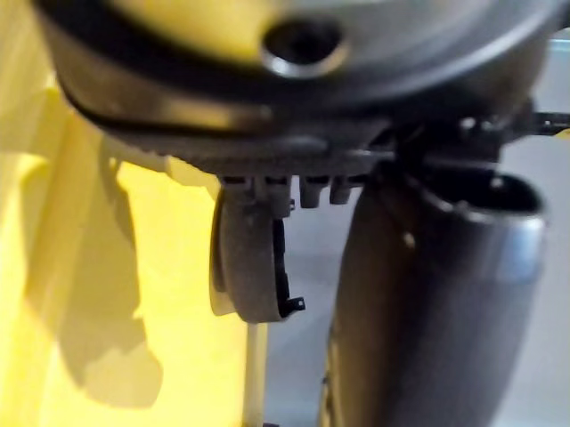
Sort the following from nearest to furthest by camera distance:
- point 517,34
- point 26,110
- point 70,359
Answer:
point 517,34
point 26,110
point 70,359

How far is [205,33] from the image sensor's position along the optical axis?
45mm

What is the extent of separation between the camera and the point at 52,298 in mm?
85

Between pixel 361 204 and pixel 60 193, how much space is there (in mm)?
94

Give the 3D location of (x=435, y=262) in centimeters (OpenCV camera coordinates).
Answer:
(2.4, 0.6, 4.6)

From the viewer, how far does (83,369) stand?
0.104 m

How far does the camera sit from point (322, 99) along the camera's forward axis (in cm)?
4.9

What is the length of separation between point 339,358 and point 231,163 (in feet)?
0.190

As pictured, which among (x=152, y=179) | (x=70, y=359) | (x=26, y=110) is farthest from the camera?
(x=152, y=179)

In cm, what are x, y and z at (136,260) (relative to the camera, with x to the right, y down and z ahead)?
(-7.6, 1.5, 12.6)

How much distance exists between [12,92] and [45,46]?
41mm

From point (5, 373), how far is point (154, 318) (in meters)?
0.071

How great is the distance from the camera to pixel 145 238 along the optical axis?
0.131 m

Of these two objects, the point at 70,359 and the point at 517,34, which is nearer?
the point at 517,34

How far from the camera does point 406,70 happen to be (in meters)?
0.047

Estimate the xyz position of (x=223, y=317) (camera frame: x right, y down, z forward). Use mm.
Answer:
(-62, 75, 227)

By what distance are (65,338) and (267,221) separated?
0.108 m

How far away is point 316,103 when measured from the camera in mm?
49

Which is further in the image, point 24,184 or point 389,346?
point 24,184

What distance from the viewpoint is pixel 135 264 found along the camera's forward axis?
126 mm

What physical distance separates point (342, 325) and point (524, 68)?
66 millimetres

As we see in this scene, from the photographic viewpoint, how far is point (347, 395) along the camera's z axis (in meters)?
0.068

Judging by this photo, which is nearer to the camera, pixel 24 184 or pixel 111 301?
pixel 24 184
